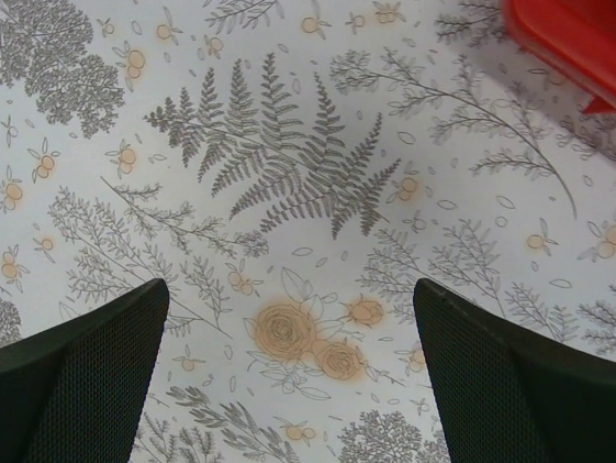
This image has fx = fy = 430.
Which one is closer to the lens, the surface at (81, 346) or the surface at (556, 289), in this image?
Answer:
surface at (81, 346)
Is the surface at (276, 443) less than 5 inches from the camera?
Answer:
Nope
how far away is the surface at (81, 346) from the surface at (556, 289)
Give it in inches. No need to be exact. Leave out the unit.
Answer:
10
Is the surface at (503, 84) less than 7 inches out from the lens?
Answer:
Nope
Compute the depth of the surface at (264, 393) in camera coordinates. Give it in inches. No need to be exact. Leave out the unit.
Answer:
12
